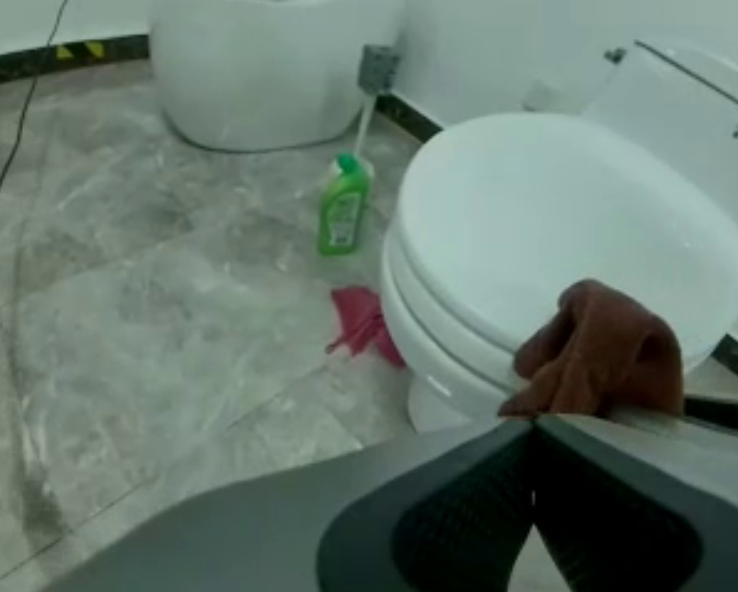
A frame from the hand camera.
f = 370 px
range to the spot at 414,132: 1293 millimeters
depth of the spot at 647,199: 327 millimeters
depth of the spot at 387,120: 1362 millimeters
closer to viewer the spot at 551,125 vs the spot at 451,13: the spot at 551,125
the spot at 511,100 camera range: 952 millimeters
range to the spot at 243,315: 725 millimeters
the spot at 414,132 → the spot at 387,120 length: 140 millimeters
